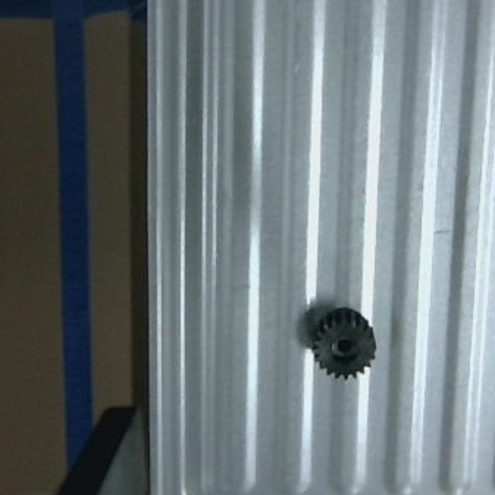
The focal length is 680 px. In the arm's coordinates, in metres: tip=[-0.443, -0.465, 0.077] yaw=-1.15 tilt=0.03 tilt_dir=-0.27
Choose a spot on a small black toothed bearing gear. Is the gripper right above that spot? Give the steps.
Small black toothed bearing gear: pixel (342, 342)
Where the gripper would land: (325, 323)
Error right in the picture ≈ 0.005 m
Error up in the picture ≈ -0.008 m
Picture right, in the arm's axes = (cos(yaw), sin(yaw)) = (cos(-1.15), sin(-1.15)) = (0.408, -0.913)
Picture up, in the arm's axes = (-sin(yaw), cos(yaw)) = (0.913, 0.408)
Move = error right × picture right + error up × picture up = 0.005 × (0.408, -0.913) + (-0.008) × (0.913, 0.408) = (-0.005, -0.008) m
Target = tip + move = (-0.443, -0.465) + (-0.005, -0.008) = (-0.448, -0.473) m
Length of the move = √((-0.005)² + (-0.008)²) = 0.009 m
Lined up (within 0.02 m)? 0.009 < 0.02, so yes
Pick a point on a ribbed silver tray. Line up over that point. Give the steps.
Ribbed silver tray: pixel (457, 66)
Where the gripper would land: (325, 323)
Error right in the picture ≈ 0.046 m
Error up in the picture ≈ 0.087 m
Picture right, in the arm's axes = (cos(yaw), sin(yaw)) = (cos(-1.15), sin(-1.15)) = (0.408, -0.913)
Picture up, in the arm's axes = (-sin(yaw), cos(yaw)) = (0.913, 0.408)
Move = error right × picture right + error up × picture up = 0.046 × (0.408, -0.913) + 0.087 × (0.913, 0.408) = (0.098, -0.007) m
Target = tip + move = (-0.443, -0.465) + (0.098, -0.007) = (-0.345, -0.472) m
Length of the move = √(0.098² + (-0.007)²) = 0.098 m
Lined up before moving (within 0.02 m)? 0.098 ≥ 0.02, so no
